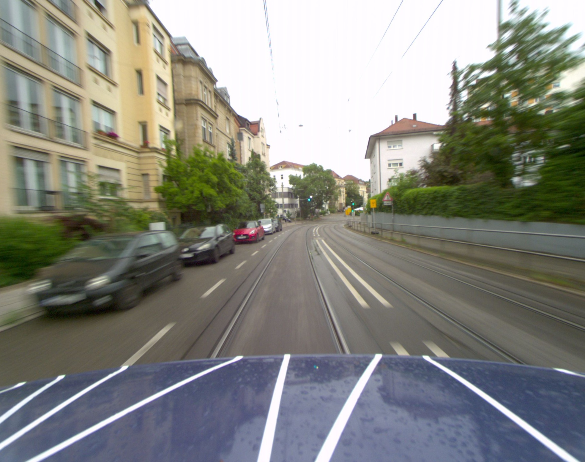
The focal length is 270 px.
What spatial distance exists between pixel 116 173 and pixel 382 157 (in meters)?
35.5

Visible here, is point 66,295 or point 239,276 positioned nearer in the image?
point 66,295

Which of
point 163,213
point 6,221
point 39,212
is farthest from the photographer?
point 163,213

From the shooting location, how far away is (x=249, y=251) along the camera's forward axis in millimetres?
13765

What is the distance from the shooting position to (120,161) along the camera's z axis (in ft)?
52.8

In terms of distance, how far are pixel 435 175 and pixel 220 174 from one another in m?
14.6

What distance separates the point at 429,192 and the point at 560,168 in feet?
25.6

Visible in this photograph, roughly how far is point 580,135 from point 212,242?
1176cm

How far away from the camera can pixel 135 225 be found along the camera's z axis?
14.4 metres

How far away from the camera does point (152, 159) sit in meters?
18.0

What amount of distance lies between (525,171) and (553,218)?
209cm

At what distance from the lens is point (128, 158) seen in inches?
666

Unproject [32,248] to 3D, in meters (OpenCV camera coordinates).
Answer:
(-7.57, 0.51, 7.77)

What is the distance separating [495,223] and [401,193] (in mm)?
9517

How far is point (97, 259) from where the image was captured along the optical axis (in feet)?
17.1

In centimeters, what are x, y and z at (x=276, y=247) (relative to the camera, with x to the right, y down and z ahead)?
(-87, 89, 1474)

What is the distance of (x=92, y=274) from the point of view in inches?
187

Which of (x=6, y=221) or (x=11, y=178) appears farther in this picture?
(x=11, y=178)

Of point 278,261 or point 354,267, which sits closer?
point 354,267

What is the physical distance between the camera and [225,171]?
1774 cm

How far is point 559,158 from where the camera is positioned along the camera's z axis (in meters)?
8.30

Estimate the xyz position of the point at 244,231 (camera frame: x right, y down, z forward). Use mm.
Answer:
(-3171, -14, 17747)

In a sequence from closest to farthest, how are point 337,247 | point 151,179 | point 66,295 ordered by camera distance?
point 66,295, point 337,247, point 151,179
